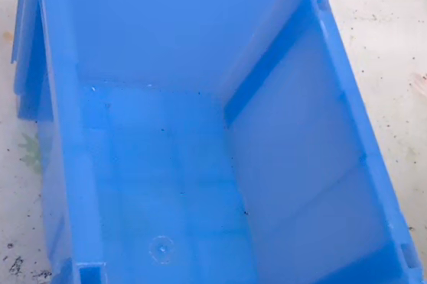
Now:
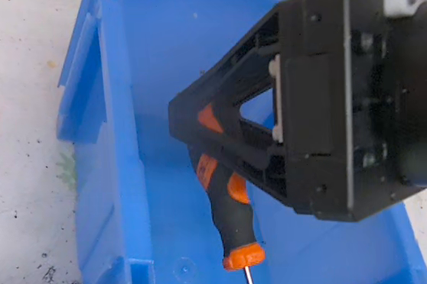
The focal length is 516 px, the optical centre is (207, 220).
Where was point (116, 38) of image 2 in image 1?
[59, 11]
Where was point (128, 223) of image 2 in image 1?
[76, 222]
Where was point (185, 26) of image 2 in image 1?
out of view
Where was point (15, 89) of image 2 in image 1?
out of view
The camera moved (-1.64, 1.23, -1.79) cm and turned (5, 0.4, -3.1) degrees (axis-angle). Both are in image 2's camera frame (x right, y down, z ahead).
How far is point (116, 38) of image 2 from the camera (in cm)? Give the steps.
In image 1: (59, 11)
Lens distortion: small, but non-square pixels can throw off triangulation
Estimated depth ≈ 22.8 cm
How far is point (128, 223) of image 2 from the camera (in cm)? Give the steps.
In image 1: (76, 222)
Lens distortion: small
With the camera's turn undone = (76, 222) rotated by (-5, -0.4, 3.1) degrees = (71, 260)
Shift in x = 71 − 128 = -57 px
Pixels from centre = 71 − 207 = -136 px
Depth = (focal length × move right − pixels from centre × move ahead) / shift = (516 × (-1.64) − (-136) × (-1.79)) / (-57) = (-846.24 − 243.44) / (-57) = -1089.68 / (-57) = 19.1 cm
